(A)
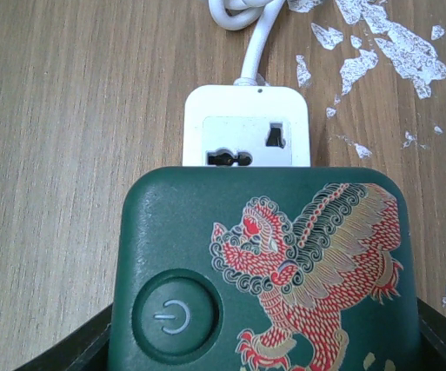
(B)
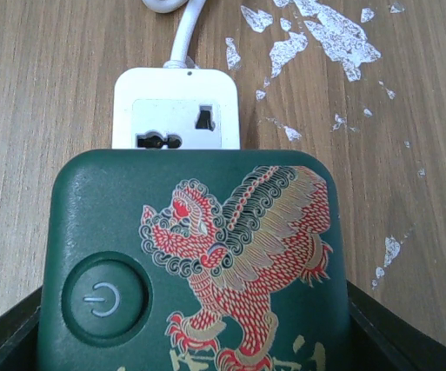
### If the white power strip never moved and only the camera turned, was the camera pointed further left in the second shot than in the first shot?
No

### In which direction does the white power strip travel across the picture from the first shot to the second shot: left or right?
Left

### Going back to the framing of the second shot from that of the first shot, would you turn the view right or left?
Right

